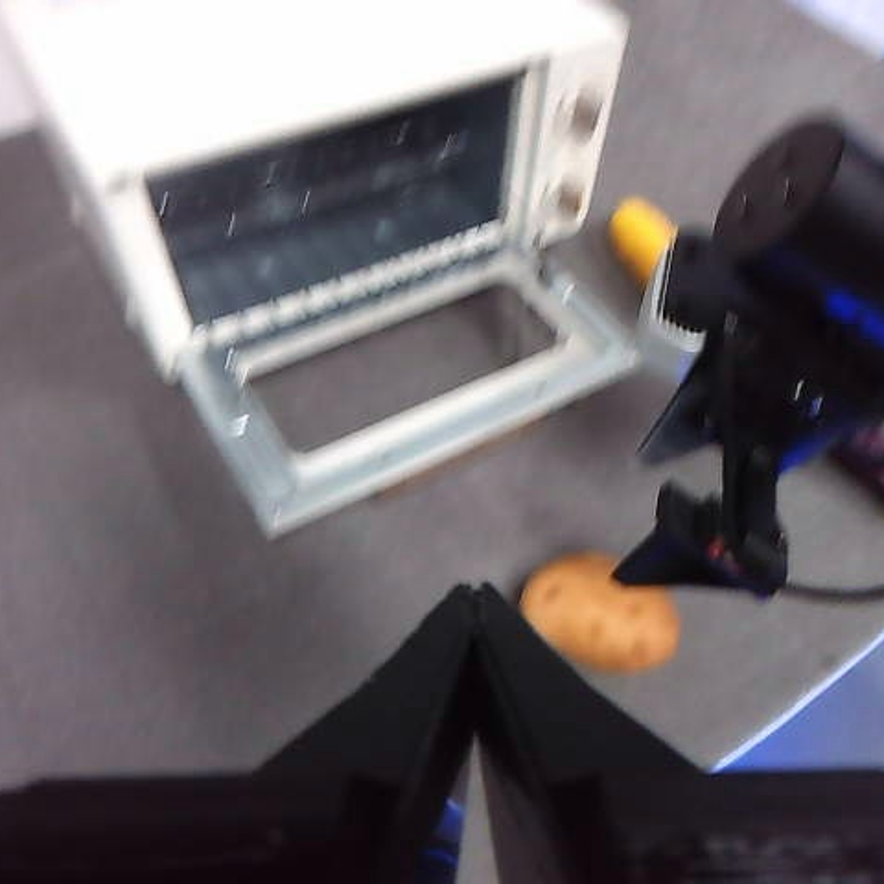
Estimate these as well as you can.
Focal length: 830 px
Query: The potato at <601, 614> on the left side of the tool? Answer yes or no.
Result: No.
Query: Tell me whether the jaws would still fall short of the potato at <601, 614> once pushed 0.1m along their axis. Answer yes or no.
Result: Yes.
